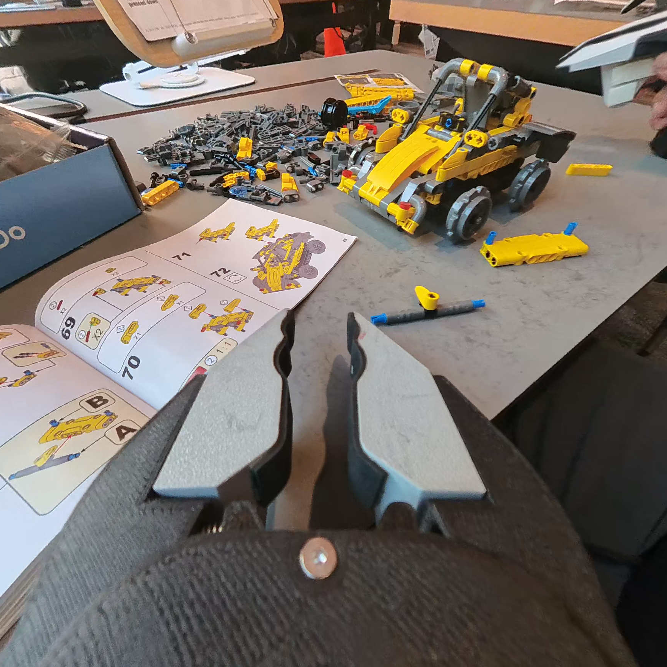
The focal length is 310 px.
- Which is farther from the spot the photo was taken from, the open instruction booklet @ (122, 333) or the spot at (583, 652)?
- the open instruction booklet @ (122, 333)
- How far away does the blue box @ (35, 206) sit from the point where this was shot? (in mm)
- 195mm
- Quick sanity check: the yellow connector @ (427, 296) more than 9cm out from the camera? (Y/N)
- Y
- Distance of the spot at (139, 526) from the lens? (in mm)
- 55mm
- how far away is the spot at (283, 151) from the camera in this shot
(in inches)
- 13.5in
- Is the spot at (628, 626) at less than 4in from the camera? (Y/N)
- N
